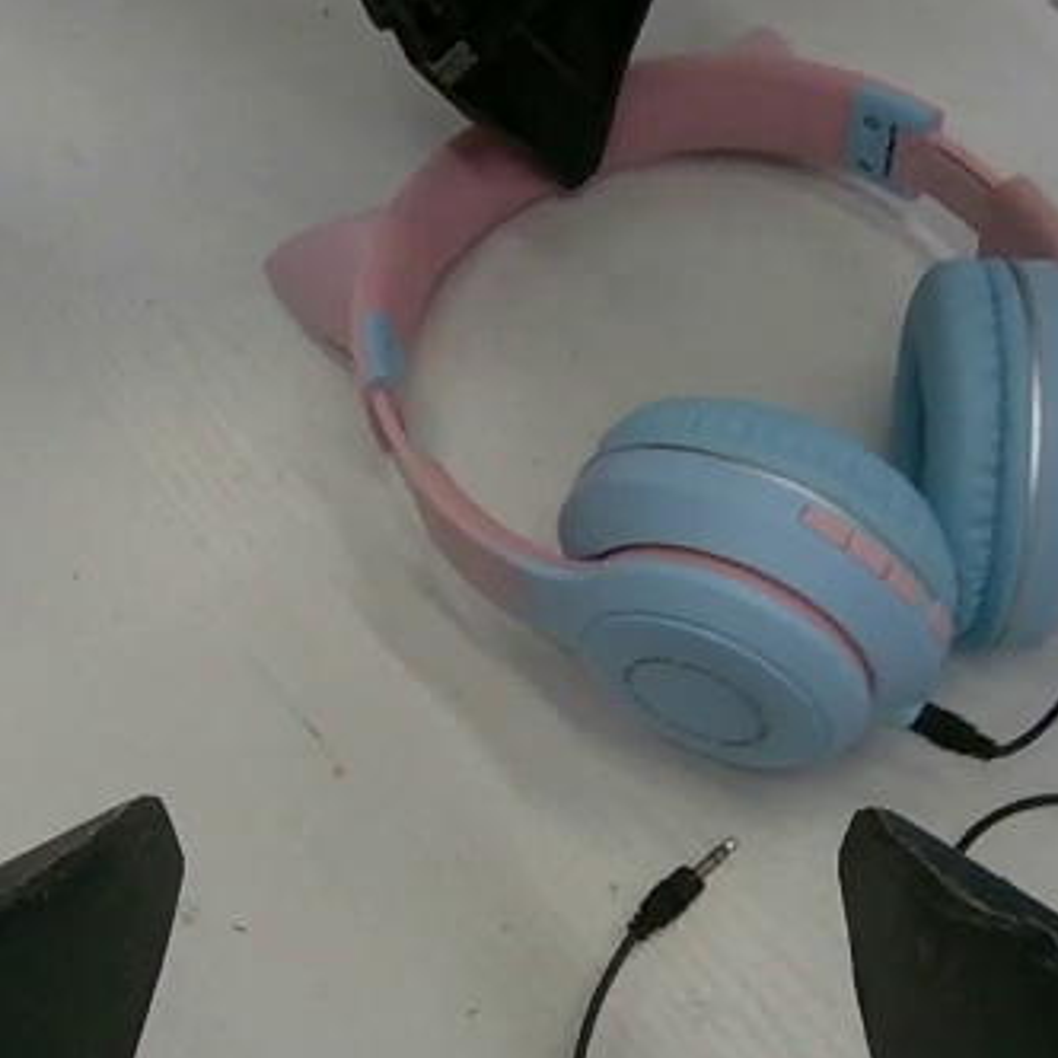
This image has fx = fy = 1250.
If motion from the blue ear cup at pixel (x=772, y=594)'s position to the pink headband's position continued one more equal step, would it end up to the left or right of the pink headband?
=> left
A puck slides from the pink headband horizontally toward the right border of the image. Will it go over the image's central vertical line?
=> yes
